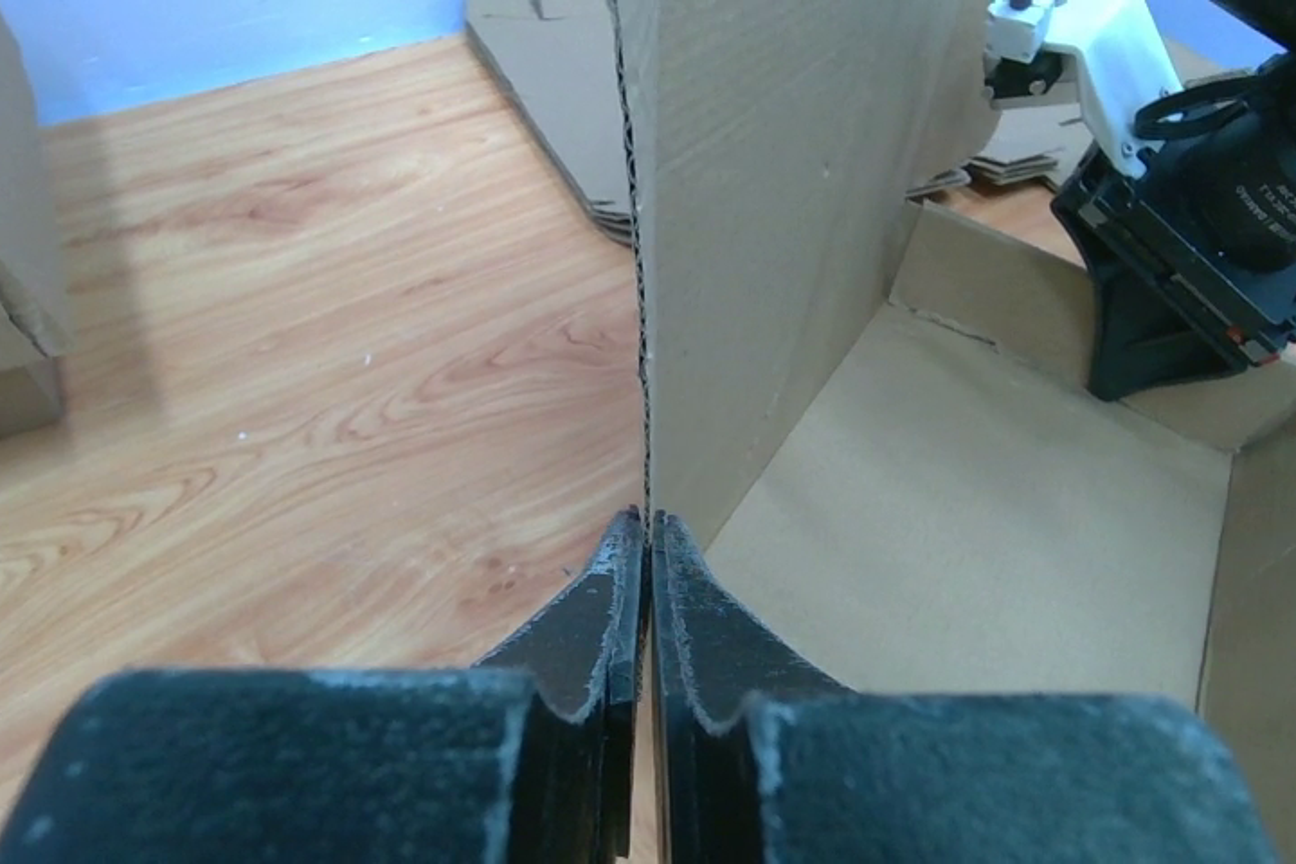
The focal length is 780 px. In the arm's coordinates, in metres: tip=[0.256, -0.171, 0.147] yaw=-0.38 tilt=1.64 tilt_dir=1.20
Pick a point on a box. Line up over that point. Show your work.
Box: pixel (989, 535)
Where the gripper would land: (632, 778)
Error right in the picture ≈ 0.142 m
Error up in the picture ≈ 0.097 m
Picture right, in the arm's axes = (cos(yaw), sin(yaw)) = (cos(-0.38), sin(-0.38)) = (0.929, -0.371)
Picture up, in the arm's axes = (-sin(yaw), cos(yaw)) = (0.371, 0.929)
Move = error right × picture right + error up × picture up = 0.142 × (0.929, -0.371) + 0.097 × (0.371, 0.929) = (0.168, 0.037) m
New position = tip + move = (0.256, -0.171) + (0.168, 0.037) = (0.424, -0.134) m
Distance to move = √(0.168² + 0.037²) = 0.172 m
Already lined up (within 0.02 m)? 0.172 ≥ 0.02, so no
